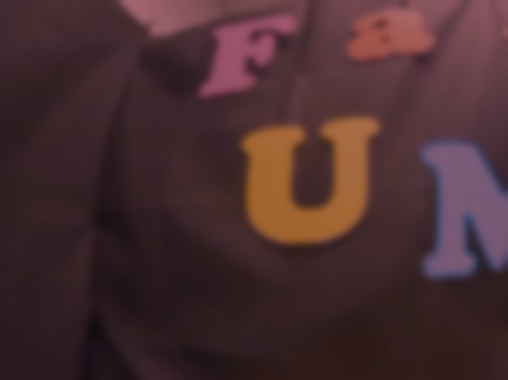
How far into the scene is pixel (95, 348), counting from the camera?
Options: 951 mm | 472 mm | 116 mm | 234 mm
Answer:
951 mm
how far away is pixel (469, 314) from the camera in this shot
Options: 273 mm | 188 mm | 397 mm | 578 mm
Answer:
578 mm
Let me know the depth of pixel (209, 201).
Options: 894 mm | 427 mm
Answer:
894 mm
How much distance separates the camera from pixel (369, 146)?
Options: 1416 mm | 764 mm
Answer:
764 mm
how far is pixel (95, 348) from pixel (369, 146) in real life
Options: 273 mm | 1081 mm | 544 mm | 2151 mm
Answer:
1081 mm
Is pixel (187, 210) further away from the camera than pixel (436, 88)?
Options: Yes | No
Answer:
Yes
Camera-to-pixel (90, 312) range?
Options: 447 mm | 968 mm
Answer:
968 mm
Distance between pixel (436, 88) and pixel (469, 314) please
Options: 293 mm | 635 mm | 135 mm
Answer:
635 mm
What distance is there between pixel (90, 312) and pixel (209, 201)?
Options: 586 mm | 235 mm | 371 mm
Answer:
586 mm
